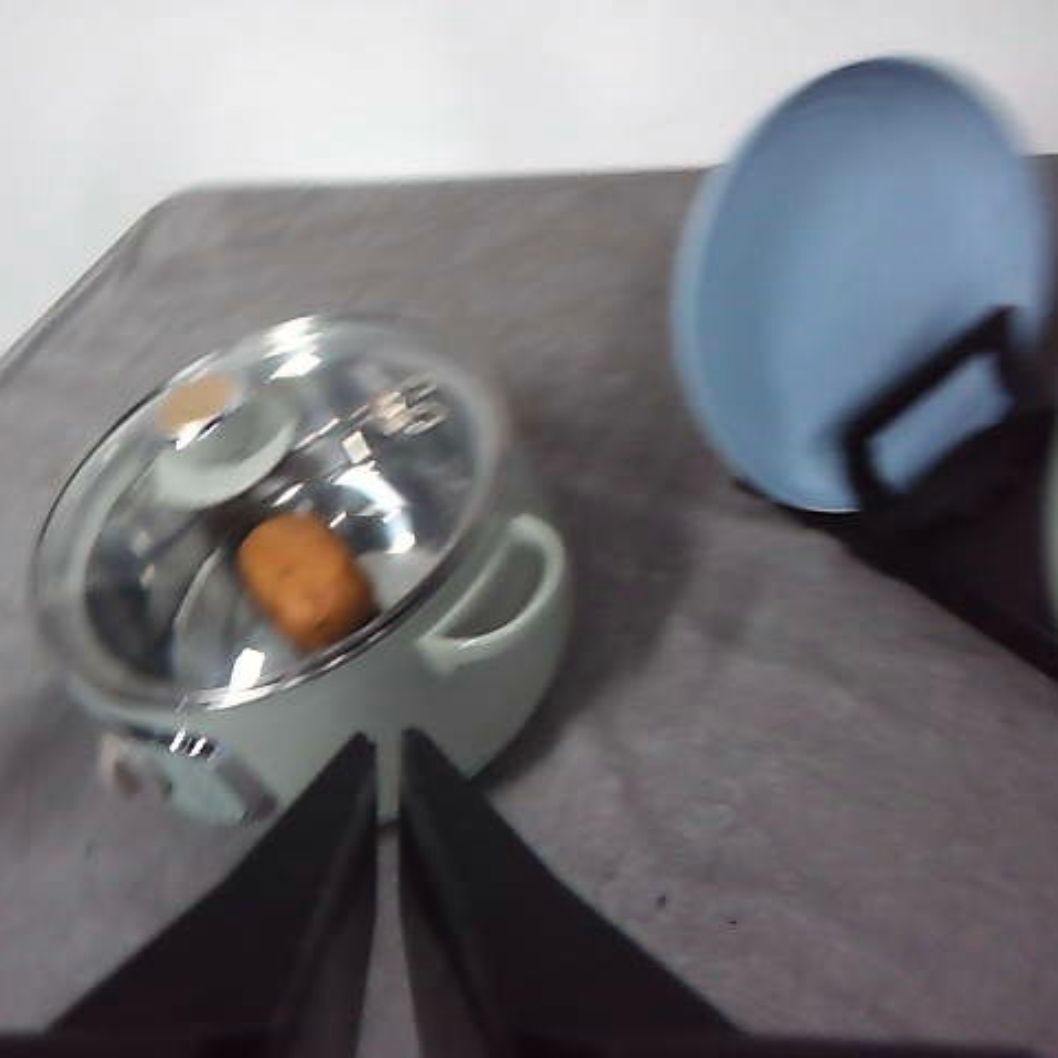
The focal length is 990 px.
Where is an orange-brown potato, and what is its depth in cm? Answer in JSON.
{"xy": [300, 571], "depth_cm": 47.6}
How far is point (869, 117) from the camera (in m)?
0.44
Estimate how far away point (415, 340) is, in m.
0.49
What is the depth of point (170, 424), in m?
0.43
